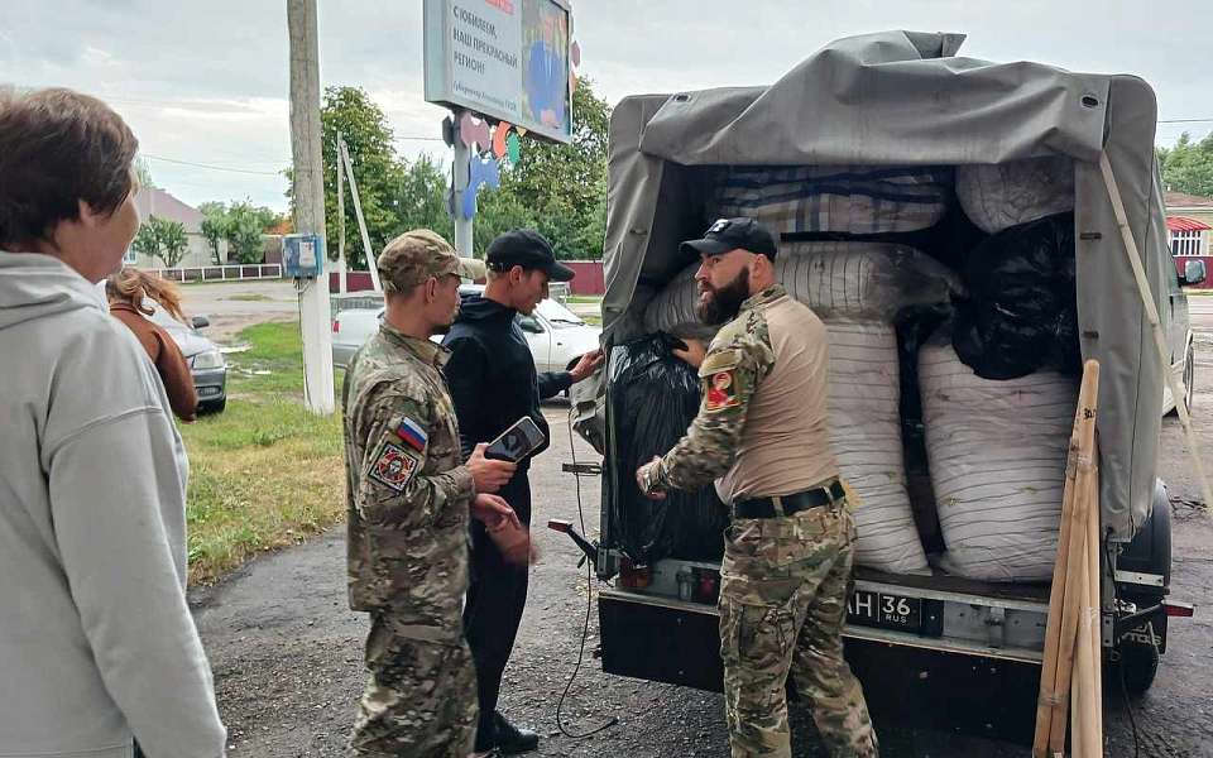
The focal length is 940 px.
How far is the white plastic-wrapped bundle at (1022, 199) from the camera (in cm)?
312.9
